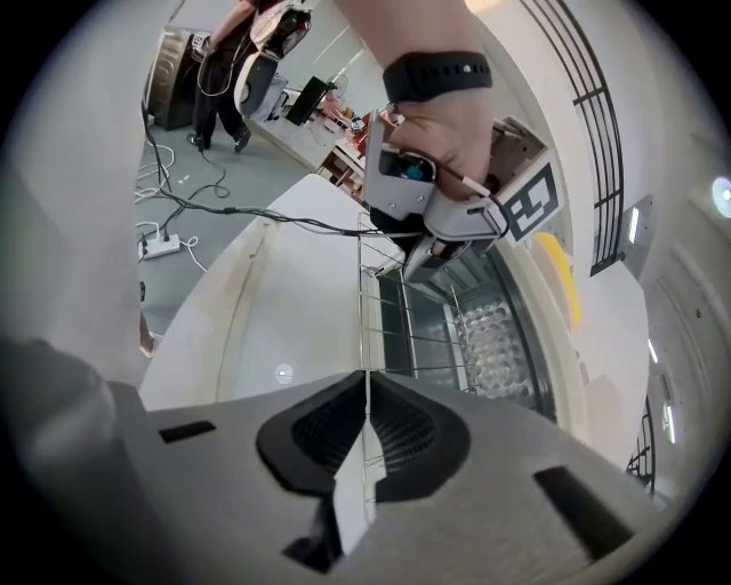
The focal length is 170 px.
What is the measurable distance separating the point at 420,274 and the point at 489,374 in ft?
1.093

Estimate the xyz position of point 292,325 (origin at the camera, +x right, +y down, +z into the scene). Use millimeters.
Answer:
(-98, 51, 218)

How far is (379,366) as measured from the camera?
0.266 metres

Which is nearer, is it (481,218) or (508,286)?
(481,218)

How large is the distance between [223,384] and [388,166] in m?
0.216

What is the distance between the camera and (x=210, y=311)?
0.137 metres

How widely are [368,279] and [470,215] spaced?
0.254m

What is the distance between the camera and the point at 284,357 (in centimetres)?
19.3

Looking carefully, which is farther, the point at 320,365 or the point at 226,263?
the point at 320,365

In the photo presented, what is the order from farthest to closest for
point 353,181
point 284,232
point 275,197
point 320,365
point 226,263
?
point 353,181 > point 275,197 > point 284,232 > point 320,365 > point 226,263

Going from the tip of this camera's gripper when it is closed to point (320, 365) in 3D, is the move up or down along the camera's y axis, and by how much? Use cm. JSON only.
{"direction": "down", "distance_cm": 5.3}

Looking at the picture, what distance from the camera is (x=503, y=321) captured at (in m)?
0.334

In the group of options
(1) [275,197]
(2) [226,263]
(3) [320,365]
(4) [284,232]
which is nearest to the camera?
(2) [226,263]

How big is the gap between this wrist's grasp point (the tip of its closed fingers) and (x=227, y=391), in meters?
0.119

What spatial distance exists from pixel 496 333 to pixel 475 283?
12.8 cm

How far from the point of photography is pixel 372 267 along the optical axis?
0.340 meters

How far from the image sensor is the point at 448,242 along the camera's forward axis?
148mm

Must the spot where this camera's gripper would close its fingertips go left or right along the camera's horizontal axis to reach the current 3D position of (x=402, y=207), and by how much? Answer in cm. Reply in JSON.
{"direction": "right", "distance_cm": 3.5}

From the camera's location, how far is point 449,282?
379mm

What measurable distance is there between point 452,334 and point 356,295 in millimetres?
263

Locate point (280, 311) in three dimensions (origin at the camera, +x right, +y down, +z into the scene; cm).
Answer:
(-11.4, 3.2, 21.5)

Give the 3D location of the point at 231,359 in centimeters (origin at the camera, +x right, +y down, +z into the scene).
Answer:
(-12.1, 6.5, 12.5)

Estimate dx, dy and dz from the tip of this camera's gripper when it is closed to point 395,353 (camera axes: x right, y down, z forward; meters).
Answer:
(0.060, 0.065, 0.187)

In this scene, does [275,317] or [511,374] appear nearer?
[275,317]

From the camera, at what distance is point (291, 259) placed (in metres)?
0.262

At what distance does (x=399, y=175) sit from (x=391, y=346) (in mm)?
266

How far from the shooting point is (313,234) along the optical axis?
318mm
